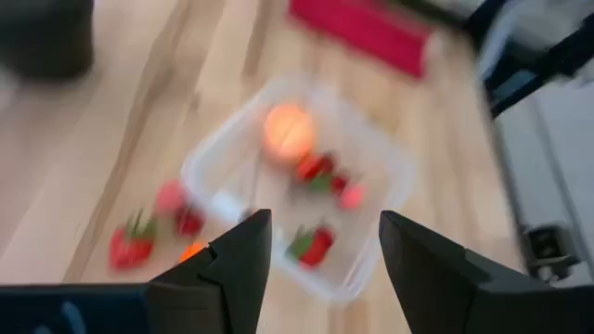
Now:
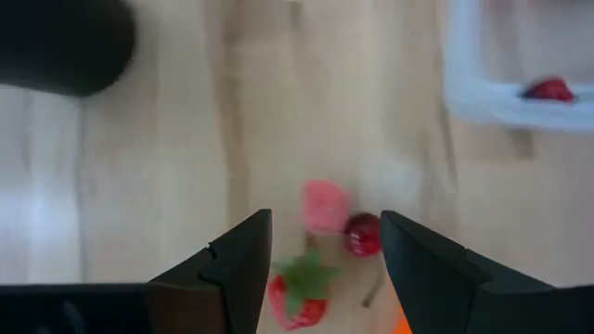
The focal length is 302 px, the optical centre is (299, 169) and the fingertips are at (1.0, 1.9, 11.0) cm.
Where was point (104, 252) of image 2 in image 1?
out of view
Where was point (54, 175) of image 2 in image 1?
out of view
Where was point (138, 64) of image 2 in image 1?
[86, 78]
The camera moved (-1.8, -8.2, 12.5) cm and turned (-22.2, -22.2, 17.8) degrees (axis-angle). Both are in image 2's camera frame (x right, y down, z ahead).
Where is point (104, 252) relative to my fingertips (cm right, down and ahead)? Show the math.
In image 1: out of view, so can't triangulate
Depth by eye ≈ 20.2 cm
Right of the camera ≈ -13.2 cm
Down from the camera ≈ 5.6 cm
Offset = (right, down, depth) - fingertips = (-13.2, 5.6, 20.2) - (1.0, 1.9, 11.0) = (-14.2, 3.7, 9.2) cm
Would closing now pinch that exact spot? no
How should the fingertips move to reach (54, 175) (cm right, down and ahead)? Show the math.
In image 1: out of view, so can't triangulate
Depth by eye ≈ 21.4 cm
Right of the camera ≈ -17.7 cm
Down from the camera ≈ 0.4 cm
Offset = (right, down, depth) - fingertips = (-17.7, 0.4, 21.4) - (1.0, 1.9, 11.0) = (-18.7, -1.5, 10.4) cm
Would closing now pinch that exact spot? no
